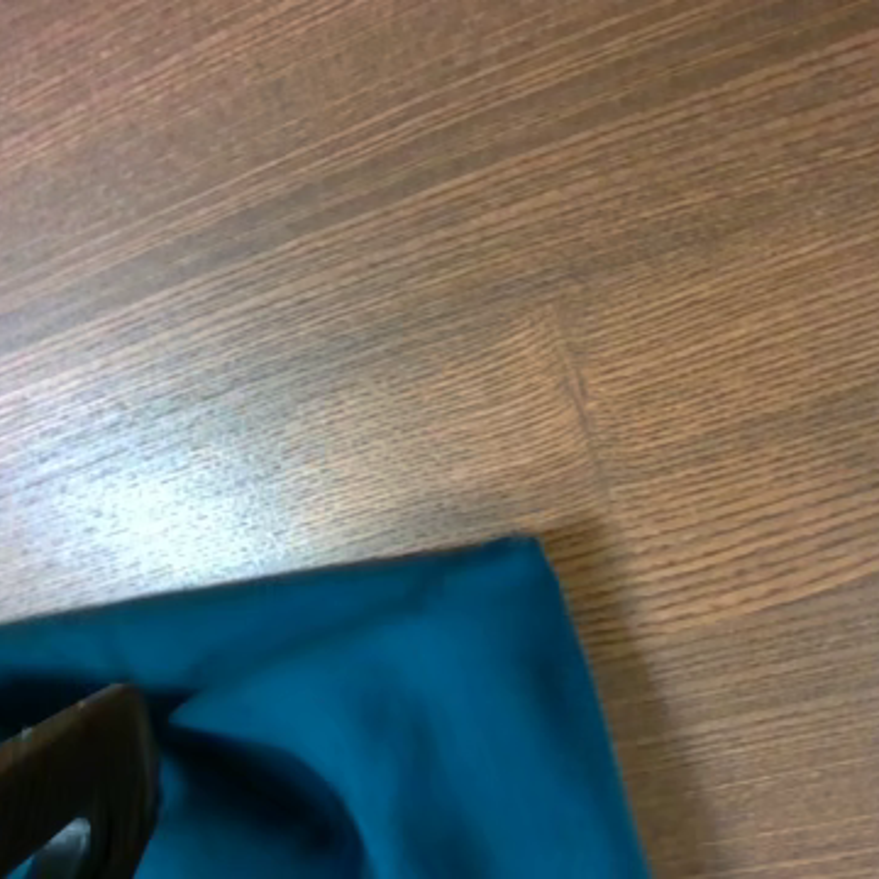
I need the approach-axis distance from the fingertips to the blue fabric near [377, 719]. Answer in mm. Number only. 101
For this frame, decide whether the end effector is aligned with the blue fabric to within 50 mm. No
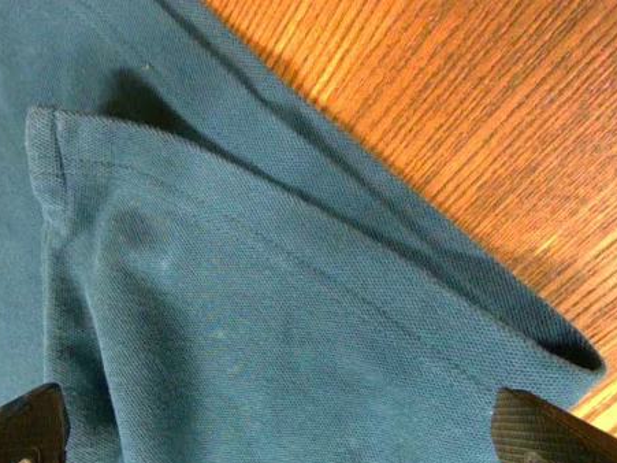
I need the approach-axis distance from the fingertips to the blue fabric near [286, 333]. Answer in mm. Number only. 56
